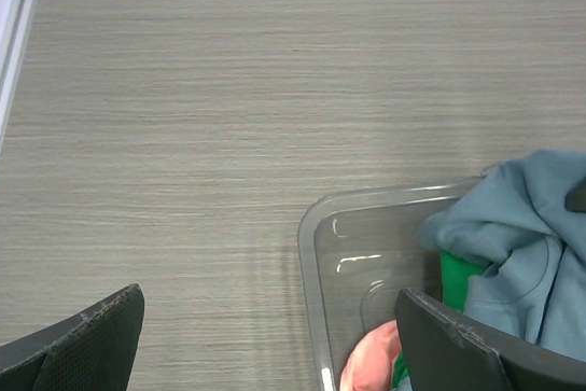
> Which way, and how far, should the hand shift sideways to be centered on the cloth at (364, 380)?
right: 7.5 centimeters
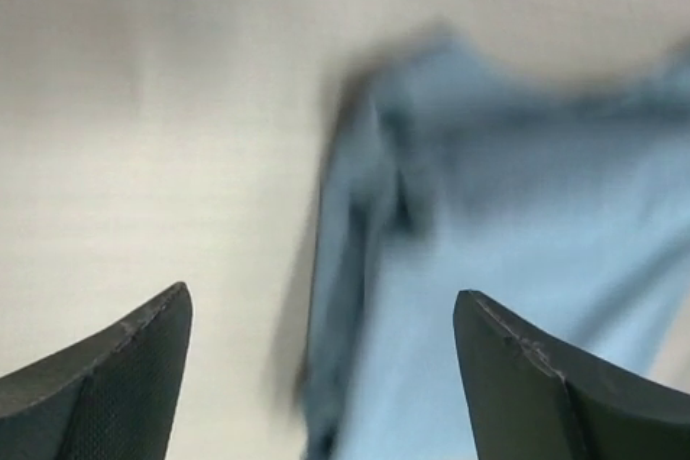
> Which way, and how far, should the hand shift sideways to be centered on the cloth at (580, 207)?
right: 10.9 centimeters
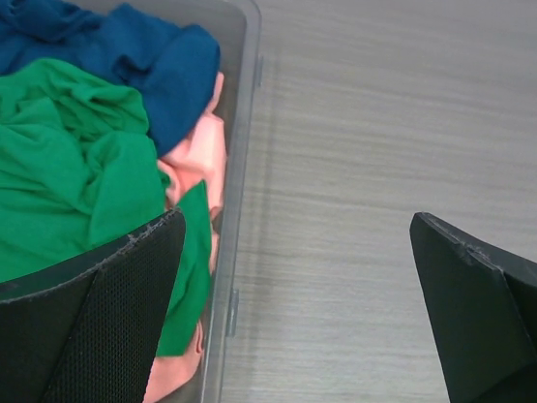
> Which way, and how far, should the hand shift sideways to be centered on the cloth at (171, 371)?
left: 10.9 centimeters
